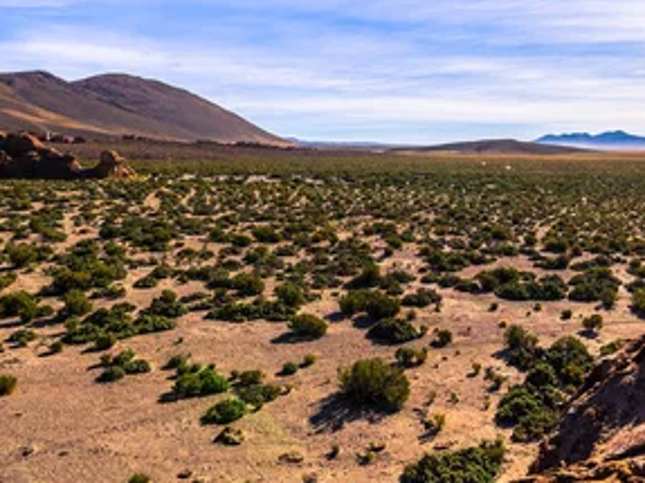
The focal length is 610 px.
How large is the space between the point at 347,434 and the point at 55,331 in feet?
33.8

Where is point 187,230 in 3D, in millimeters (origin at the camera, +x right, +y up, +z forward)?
(-6694, 706, 33684)

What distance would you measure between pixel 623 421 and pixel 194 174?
215 ft

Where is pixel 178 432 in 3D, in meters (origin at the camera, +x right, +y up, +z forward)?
(-2.63, -3.65, 12.93)

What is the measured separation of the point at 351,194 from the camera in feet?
172

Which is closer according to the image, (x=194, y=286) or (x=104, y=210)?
(x=194, y=286)

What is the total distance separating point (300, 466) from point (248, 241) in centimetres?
1951

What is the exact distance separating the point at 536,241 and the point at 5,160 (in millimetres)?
48474

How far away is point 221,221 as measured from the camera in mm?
36540

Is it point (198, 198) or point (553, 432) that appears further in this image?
point (198, 198)

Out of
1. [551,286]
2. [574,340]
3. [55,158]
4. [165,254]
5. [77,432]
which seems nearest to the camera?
[77,432]

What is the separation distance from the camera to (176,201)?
44809 mm

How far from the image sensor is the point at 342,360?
639 inches

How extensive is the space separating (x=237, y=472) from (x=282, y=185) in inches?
1912

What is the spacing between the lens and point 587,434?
659 cm

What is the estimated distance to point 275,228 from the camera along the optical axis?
34.8 metres

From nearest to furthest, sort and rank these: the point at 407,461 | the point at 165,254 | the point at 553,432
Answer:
the point at 553,432, the point at 407,461, the point at 165,254

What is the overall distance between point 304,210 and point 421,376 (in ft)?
90.8

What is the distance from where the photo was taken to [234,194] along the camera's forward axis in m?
50.0

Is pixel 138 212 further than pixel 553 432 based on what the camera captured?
Yes

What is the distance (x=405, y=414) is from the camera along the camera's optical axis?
514 inches

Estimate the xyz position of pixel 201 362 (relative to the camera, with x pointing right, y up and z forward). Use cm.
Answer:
(-285, -296, 1637)

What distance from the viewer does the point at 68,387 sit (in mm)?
15381
